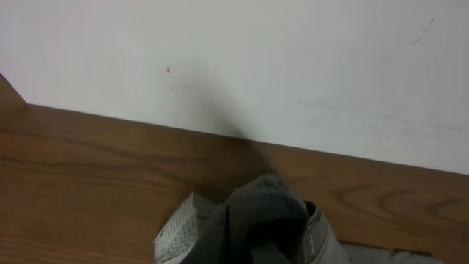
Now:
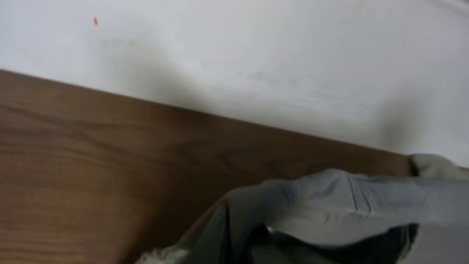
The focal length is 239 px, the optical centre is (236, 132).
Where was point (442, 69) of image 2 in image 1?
out of view
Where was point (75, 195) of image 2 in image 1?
[149, 223]
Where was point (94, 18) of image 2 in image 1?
[167, 68]
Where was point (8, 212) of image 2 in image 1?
[99, 236]
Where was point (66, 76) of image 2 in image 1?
[142, 117]
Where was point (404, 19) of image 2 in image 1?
out of view
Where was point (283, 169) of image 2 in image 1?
[348, 201]
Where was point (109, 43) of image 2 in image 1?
[178, 87]
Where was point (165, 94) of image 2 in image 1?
[226, 128]
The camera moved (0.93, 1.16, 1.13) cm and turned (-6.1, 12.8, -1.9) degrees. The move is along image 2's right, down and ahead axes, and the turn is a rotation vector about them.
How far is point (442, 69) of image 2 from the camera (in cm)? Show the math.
In image 1: out of view, so can't triangulate
Estimated depth ≈ 42.0 cm
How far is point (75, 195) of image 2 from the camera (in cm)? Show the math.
In image 1: (149, 223)
Lens distortion: small
With the camera's turn undone = (149, 223) rotated by (6.1, -12.8, 1.9) degrees = (84, 199)
Shift in x = 84 - 75 = 9 px, too small to triangulate
Estimated depth ≈ 38.1 cm
